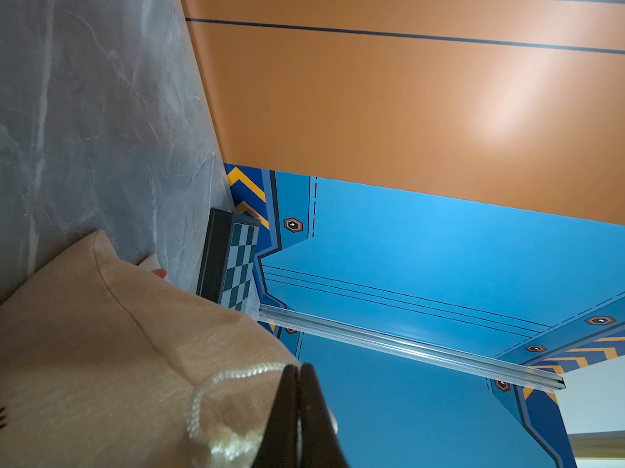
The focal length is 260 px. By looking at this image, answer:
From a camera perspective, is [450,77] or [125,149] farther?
[450,77]

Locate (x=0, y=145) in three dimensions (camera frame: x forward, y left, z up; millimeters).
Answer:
(145, 184, 49)

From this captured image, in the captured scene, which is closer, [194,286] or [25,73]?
[25,73]

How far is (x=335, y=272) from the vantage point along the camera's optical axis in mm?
674

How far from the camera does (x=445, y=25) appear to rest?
10.78 inches

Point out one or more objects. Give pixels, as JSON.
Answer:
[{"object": "cord", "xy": [218, 380]}]

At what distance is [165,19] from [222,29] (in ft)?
0.253

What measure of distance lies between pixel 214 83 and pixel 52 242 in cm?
28.0

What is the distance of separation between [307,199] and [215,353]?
0.369m

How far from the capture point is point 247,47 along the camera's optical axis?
1.055ft

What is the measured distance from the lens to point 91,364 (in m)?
0.145

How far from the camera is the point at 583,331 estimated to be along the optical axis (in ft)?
2.103

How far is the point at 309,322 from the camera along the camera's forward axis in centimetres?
89.8

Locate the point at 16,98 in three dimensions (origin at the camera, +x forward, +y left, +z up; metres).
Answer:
(0.149, 0.178, 0.077)

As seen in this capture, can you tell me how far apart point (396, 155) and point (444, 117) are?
0.249ft

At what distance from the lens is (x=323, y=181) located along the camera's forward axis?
1.510 feet

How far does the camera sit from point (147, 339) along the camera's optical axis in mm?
157
